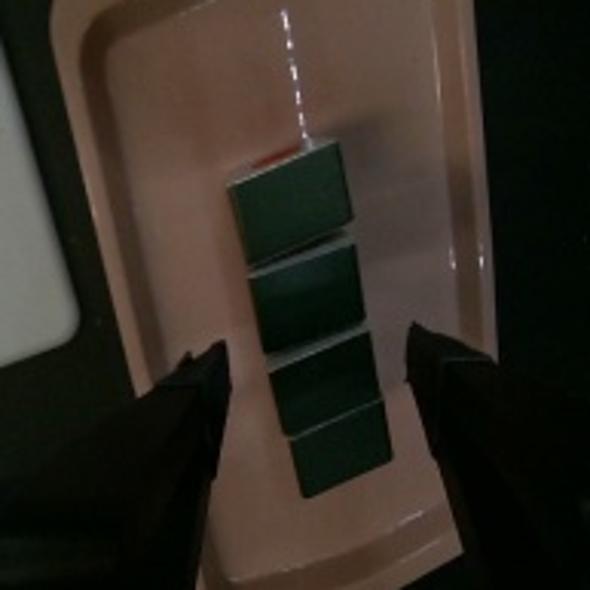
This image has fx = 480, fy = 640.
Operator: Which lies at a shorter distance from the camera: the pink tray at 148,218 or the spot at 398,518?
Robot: pink tray at 148,218
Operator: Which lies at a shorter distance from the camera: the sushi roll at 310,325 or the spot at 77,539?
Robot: spot at 77,539
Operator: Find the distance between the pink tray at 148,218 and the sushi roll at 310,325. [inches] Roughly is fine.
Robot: 3
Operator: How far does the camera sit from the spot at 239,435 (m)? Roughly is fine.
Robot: 0.21
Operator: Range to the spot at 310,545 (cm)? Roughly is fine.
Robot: 22
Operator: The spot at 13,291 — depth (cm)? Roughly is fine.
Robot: 18
